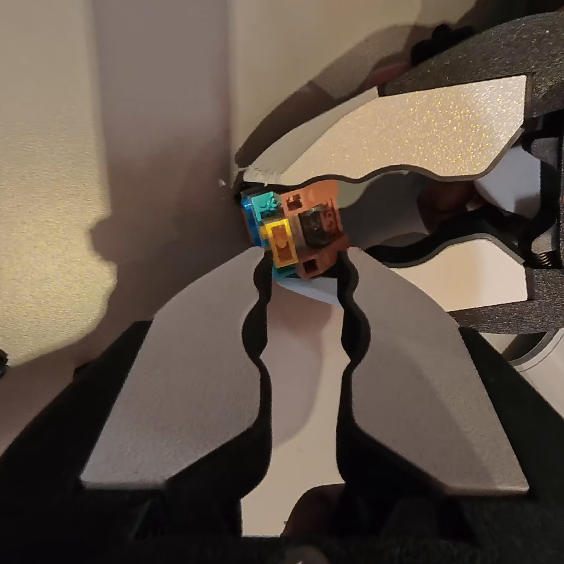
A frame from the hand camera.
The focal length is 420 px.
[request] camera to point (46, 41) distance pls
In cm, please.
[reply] 15.0 cm
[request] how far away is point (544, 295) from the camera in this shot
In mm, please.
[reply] 138 mm
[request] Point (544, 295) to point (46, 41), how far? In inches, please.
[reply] 7.6 in
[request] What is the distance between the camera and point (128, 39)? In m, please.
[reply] 0.158 m
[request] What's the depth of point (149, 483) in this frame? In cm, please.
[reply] 6.5 cm
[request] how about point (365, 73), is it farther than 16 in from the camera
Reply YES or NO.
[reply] NO
